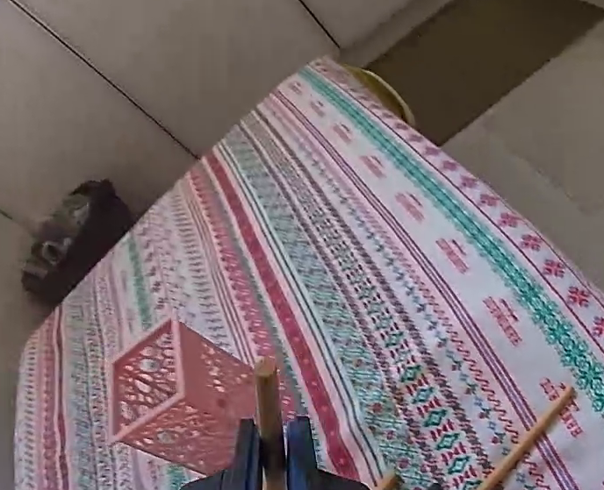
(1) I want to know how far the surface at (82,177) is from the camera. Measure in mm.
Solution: ~1144 mm
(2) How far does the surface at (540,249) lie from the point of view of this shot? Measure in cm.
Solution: ~34.4 cm
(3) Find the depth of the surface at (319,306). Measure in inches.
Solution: ~17.3 in
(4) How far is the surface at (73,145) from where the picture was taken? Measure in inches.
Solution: ~43.0 in
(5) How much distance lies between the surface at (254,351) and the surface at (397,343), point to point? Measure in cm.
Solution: ~14.0 cm
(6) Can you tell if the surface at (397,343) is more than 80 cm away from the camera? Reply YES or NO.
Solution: NO
